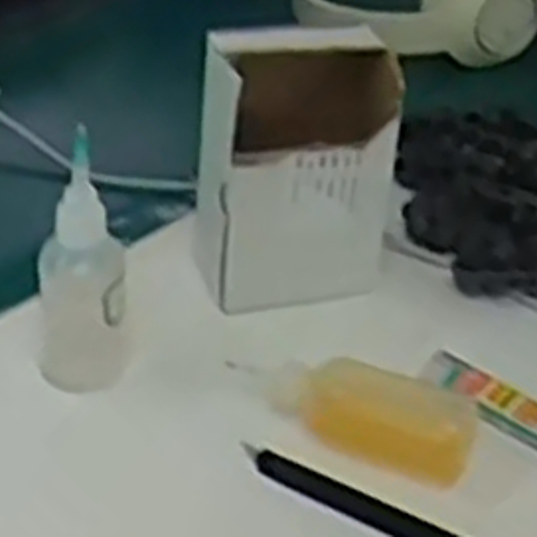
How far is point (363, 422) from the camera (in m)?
0.56
